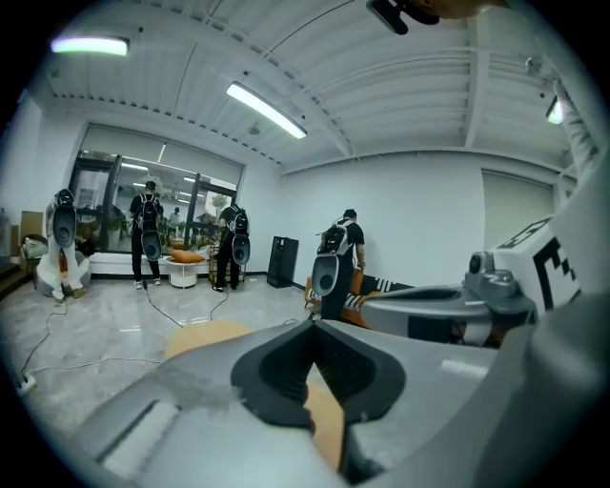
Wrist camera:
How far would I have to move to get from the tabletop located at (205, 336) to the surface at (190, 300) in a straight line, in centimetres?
approx. 146.2 centimetres
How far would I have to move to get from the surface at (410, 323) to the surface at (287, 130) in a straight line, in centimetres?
approx. 222.3 centimetres
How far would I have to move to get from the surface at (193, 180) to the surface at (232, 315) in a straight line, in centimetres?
approx. 261.6 centimetres
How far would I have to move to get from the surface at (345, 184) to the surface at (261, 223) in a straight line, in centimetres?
approx. 205.6 centimetres
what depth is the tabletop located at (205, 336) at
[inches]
approx. 23.8 inches
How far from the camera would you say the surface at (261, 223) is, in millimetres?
approx. 3269 millimetres
